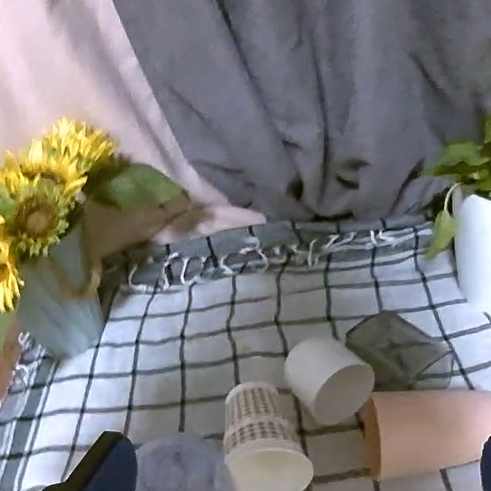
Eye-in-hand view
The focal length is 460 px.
[request] Does the tan cup near 415,433 fall inside the left half of the frame?
[reply] No.
[request] Which direction, right or left in the image, do you nudge the white cup near 328,376 to move it farther from the tan cup near 415,433?
[reply] Left.
